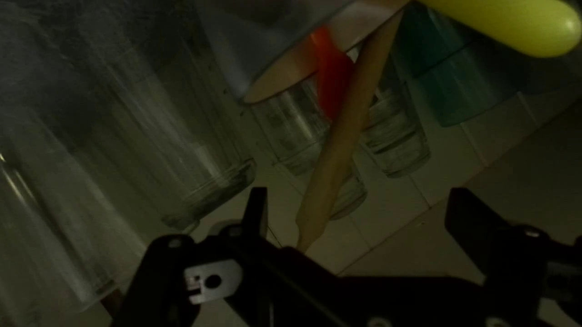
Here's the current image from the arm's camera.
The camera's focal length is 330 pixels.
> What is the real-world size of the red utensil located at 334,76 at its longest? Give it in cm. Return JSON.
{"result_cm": 4.0}
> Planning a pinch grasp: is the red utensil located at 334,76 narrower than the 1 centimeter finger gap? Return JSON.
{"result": false}
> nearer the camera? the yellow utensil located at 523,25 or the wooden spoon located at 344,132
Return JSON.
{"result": "yellow utensil"}
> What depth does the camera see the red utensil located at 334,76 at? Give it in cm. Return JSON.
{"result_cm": 18.0}
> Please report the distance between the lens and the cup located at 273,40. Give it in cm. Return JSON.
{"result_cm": 9.9}
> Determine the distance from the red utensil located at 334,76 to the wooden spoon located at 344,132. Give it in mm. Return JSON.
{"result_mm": 32}
